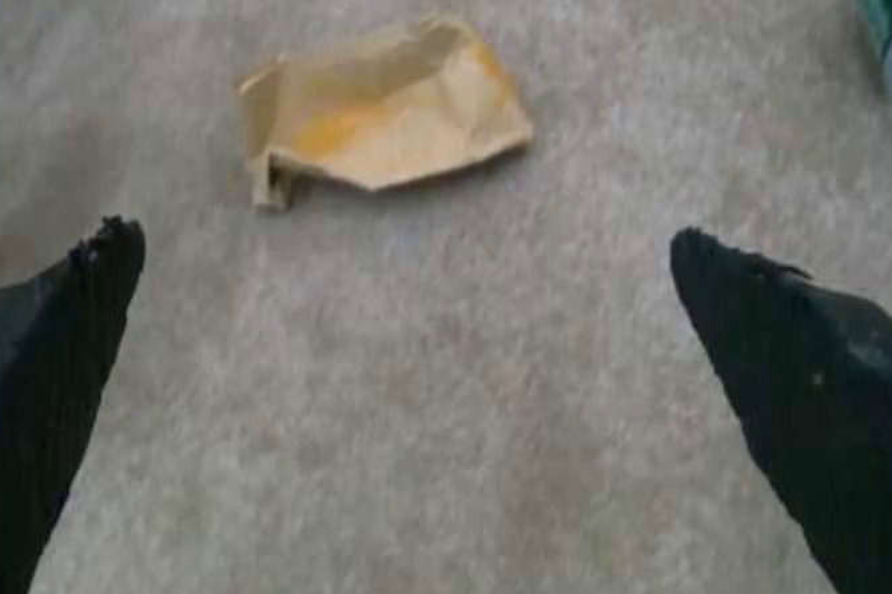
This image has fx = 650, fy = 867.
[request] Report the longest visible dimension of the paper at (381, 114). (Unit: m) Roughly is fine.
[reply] Around 0.16 metres.
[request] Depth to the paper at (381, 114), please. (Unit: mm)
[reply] Around 377 millimetres.
